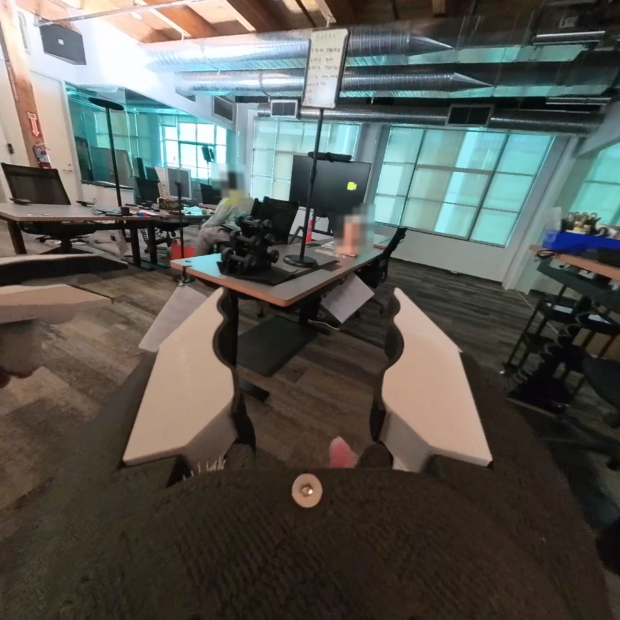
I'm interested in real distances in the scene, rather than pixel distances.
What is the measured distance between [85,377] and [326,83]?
2139 millimetres

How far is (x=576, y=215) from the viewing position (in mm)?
1428

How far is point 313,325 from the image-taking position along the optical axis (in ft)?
8.240

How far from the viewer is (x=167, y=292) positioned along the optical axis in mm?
2767

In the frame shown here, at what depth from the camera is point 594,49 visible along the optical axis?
8.304 feet

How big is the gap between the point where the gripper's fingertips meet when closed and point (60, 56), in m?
7.587

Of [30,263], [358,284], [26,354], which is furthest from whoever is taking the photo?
[358,284]

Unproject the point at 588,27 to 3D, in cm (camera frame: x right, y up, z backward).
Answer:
(256.1, 259.7, -239.5)

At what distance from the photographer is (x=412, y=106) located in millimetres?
4931

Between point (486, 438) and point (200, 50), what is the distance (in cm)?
591.9

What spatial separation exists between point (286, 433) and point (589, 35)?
167.01 inches

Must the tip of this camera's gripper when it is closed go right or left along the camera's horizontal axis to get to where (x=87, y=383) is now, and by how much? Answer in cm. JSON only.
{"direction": "left", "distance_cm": 125.1}

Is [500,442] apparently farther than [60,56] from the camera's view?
No

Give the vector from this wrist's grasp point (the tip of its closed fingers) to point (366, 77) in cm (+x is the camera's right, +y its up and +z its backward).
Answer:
(84.1, 341.8, -368.4)

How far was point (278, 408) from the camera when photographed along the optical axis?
149.8cm

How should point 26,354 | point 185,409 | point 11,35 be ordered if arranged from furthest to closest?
point 11,35 → point 26,354 → point 185,409

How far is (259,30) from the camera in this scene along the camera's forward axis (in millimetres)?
3744

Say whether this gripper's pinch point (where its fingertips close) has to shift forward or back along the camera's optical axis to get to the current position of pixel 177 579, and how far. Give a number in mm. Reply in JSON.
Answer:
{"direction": "back", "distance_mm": 113}

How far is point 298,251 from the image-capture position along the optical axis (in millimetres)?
2244

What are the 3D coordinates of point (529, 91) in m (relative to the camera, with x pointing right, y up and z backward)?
(2.791, 2.782, -3.313)

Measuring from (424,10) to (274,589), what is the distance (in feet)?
17.109

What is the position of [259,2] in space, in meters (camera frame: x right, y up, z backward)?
(-0.685, 4.202, -3.550)

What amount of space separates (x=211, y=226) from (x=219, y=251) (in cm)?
36.7

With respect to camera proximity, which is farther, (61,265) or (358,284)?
(358,284)

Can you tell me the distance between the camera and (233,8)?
10.841 feet

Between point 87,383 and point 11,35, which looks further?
point 11,35

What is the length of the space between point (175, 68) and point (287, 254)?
4954 mm
